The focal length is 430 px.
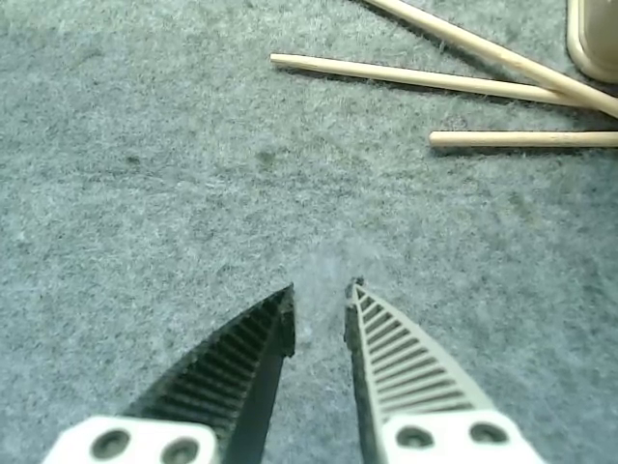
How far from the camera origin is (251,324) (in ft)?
0.38

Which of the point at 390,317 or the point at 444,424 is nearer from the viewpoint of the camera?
the point at 444,424

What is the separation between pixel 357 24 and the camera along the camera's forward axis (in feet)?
0.65

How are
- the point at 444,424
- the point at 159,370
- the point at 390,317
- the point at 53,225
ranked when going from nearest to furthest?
the point at 444,424
the point at 390,317
the point at 159,370
the point at 53,225

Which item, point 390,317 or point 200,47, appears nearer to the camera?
point 390,317

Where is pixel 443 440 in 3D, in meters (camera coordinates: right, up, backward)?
(0.022, -0.035, -0.072)

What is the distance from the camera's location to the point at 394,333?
4.27 inches

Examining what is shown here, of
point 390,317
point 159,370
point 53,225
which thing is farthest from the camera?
point 53,225

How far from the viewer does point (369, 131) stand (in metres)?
0.18

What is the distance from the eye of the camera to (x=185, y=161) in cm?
19.3

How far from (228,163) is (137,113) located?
2.09 inches

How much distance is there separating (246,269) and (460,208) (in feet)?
0.29

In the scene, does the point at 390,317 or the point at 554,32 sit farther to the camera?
the point at 554,32

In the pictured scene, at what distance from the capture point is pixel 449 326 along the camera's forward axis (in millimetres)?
159

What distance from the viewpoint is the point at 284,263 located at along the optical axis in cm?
17.5

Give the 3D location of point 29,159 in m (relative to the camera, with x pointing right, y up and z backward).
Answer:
(-0.131, 0.034, -0.206)

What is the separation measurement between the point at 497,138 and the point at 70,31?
0.21 m

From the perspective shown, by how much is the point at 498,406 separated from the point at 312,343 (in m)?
0.07

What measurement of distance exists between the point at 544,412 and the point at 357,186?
0.10m

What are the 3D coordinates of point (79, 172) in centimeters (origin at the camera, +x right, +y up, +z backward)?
(-10.5, 2.7, -20.1)

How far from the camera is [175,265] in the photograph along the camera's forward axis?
0.18 m

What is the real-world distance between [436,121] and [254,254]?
93 millimetres

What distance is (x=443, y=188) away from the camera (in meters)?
0.17
